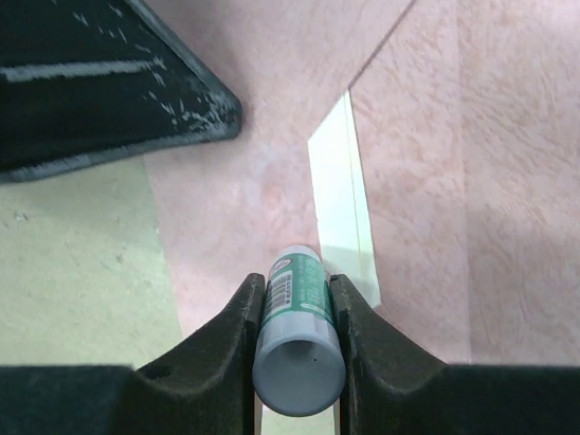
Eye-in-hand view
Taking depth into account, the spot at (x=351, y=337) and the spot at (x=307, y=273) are 4cm apart.
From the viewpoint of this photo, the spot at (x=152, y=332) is 19cm away.
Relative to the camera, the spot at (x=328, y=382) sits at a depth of 8cm.
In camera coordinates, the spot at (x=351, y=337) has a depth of 10cm.
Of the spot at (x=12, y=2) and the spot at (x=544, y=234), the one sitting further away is the spot at (x=544, y=234).
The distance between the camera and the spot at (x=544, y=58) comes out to 14cm.
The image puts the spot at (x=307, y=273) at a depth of 13cm.
